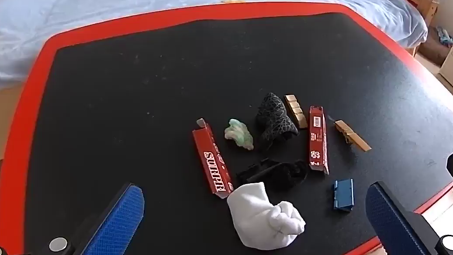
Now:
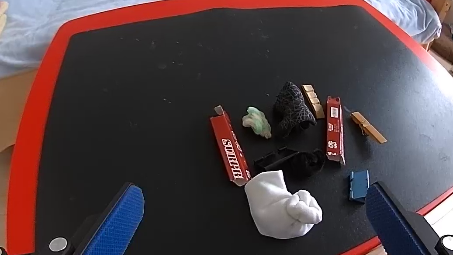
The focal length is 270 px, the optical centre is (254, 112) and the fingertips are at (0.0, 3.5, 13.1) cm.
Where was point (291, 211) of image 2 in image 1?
[273, 223]
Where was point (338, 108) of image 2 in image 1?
[321, 117]
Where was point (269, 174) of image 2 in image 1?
[251, 186]
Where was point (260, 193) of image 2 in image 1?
[242, 205]
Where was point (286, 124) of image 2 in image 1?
[267, 135]
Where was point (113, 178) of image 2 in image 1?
[100, 189]
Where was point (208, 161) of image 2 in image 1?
[192, 174]
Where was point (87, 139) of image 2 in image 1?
[73, 153]
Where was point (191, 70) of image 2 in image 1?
[175, 83]
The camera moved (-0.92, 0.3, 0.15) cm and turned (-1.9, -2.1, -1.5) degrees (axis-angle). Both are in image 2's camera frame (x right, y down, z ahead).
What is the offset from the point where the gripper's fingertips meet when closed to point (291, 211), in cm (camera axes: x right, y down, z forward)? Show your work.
Match in image 1: (273, 223)
Lens distortion: too large to triangulate
Estimated depth ≈ 19.7 cm
Right of the camera ≈ 2.8 cm
Down from the camera ≈ 7.6 cm
Offset = (right, down, depth) - fingertips = (2.8, 7.6, 19.7) - (0.0, 3.5, 13.1) = (2.8, 4.1, 6.6) cm
Between the fingers? no
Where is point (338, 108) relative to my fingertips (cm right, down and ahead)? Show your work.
Match in image 1: (321, 117)
Lens distortion: small
Without the rotation = (321, 117) rotated by (1.9, 2.1, 1.5) degrees = (332, 110)
Disparity in x = 332 - 338 = -6 px, too small to triangulate
Estimated depth ≈ 31.7 cm
Right of the camera ≈ 10.1 cm
Down from the camera ≈ -0.4 cm
Offset = (right, down, depth) - fingertips = (10.1, -0.4, 31.7) - (0.0, 3.5, 13.1) = (10.1, -3.9, 18.6) cm
Between the fingers? no
